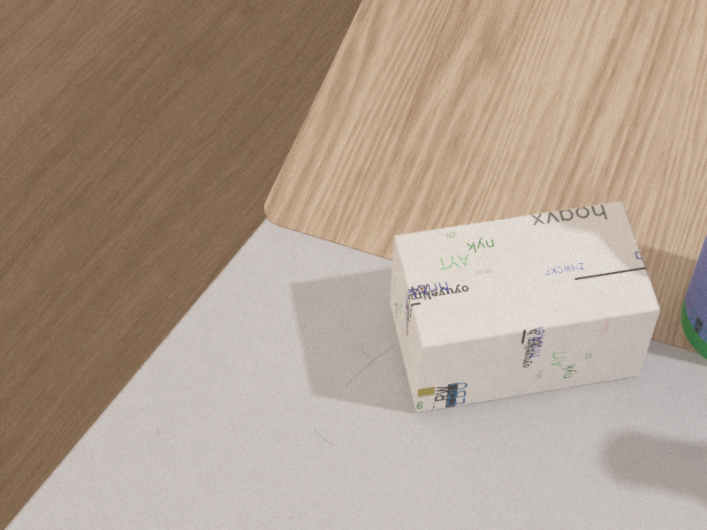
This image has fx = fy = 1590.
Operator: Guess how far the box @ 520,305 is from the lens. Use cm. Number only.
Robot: 85.7
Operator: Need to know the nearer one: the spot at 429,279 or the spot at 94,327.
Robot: spot at 429,279
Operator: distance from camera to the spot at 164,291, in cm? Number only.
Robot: 205.7
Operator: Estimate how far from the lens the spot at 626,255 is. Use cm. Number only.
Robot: 87.6
